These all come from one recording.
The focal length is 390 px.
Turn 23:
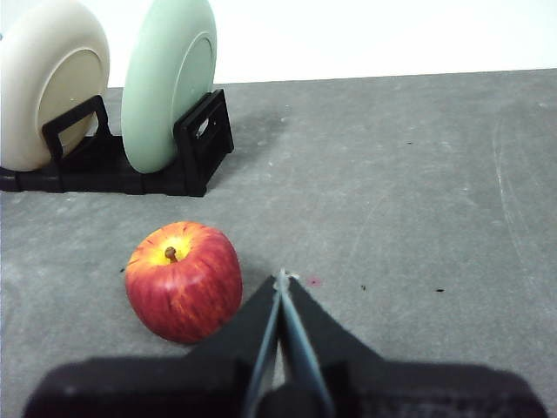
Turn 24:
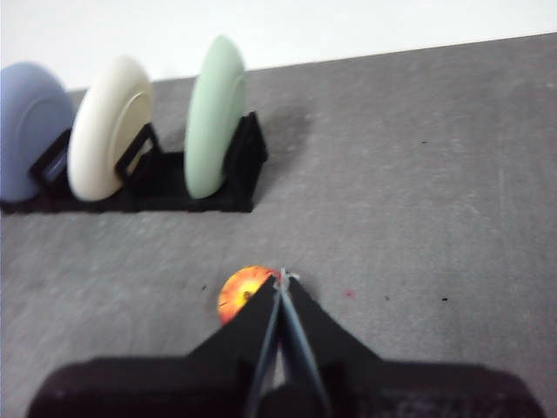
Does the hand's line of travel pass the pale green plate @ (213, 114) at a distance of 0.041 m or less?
no
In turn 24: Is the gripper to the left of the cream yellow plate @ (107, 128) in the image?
no
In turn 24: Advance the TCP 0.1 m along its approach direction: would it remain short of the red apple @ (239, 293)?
yes
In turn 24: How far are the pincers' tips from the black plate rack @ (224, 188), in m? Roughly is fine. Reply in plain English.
Straight-line range from the fingertips to the black plate rack @ (224, 188): 0.38 m.
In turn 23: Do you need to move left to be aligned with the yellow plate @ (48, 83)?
yes
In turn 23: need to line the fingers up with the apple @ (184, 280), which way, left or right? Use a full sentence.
To line up with the apple @ (184, 280), the gripper must shift left.
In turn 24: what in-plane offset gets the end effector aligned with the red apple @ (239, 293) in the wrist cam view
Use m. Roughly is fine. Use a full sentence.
The end effector points straight at the red apple @ (239, 293) after shifting 0.04 m left and 0.12 m down.
